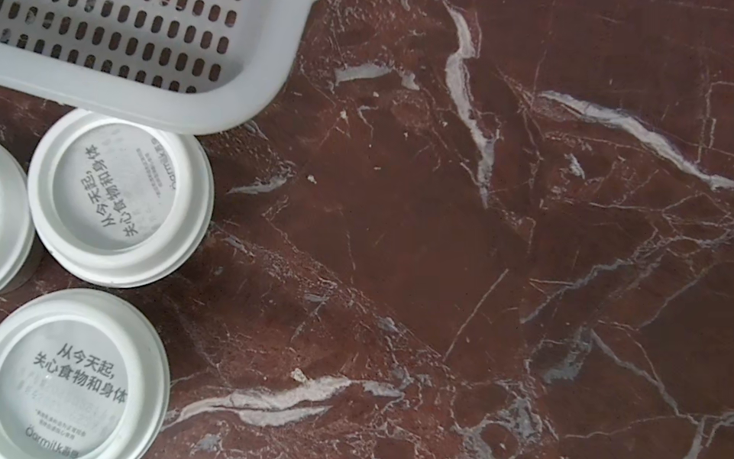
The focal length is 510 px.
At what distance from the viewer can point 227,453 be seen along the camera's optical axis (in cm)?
25.3

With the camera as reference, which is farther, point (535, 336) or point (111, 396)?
point (535, 336)

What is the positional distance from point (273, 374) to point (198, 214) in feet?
0.333

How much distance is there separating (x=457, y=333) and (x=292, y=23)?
17.5 cm

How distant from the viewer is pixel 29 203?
18.5cm

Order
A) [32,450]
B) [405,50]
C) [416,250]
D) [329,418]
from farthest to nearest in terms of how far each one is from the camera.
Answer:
[405,50] > [416,250] > [329,418] > [32,450]

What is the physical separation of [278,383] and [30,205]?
14.2cm

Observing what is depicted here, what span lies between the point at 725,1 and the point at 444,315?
0.854 ft

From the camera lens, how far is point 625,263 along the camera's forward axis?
0.314m

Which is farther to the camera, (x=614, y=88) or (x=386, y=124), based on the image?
(x=614, y=88)

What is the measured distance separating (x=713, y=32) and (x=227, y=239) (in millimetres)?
321

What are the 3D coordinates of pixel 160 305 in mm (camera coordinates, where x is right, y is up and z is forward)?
(-111, -38, 261)

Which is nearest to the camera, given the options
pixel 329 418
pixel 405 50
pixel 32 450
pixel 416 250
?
pixel 32 450

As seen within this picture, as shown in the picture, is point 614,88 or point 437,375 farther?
point 614,88

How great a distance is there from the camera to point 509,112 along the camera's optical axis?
319 mm

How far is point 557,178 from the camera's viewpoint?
31.6 centimetres

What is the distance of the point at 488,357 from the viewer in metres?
0.288

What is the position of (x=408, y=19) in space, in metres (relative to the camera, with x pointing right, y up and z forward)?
(0.022, 0.115, 0.319)

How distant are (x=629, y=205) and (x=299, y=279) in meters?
0.197

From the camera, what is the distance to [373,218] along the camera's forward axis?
292mm

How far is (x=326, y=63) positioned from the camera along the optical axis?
30.4 centimetres

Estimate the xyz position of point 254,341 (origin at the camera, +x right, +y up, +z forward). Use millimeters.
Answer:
(-61, -56, 267)

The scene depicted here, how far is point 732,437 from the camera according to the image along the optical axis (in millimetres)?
304
